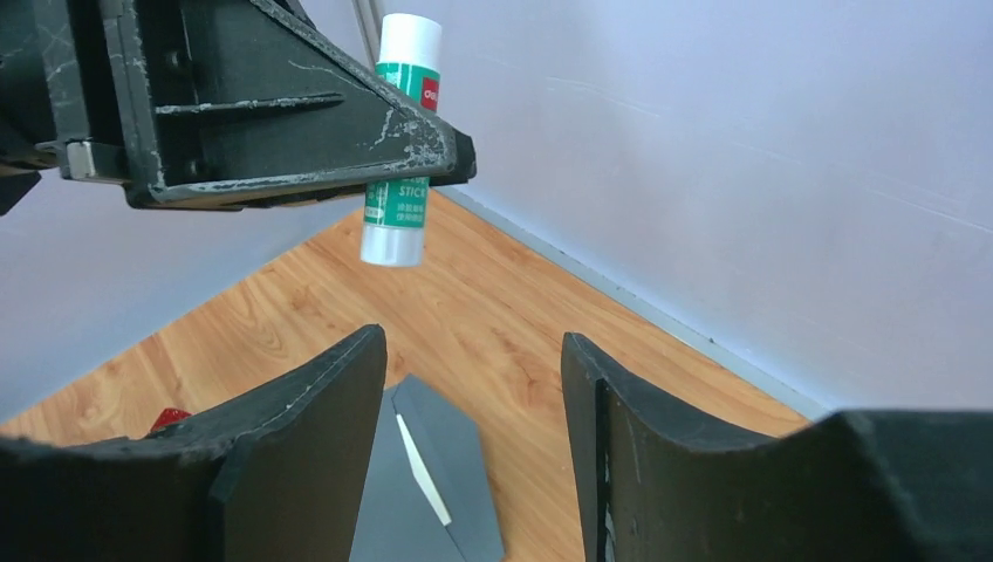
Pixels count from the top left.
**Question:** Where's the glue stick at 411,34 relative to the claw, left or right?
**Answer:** Left

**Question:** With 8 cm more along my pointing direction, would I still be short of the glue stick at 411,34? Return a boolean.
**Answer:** False

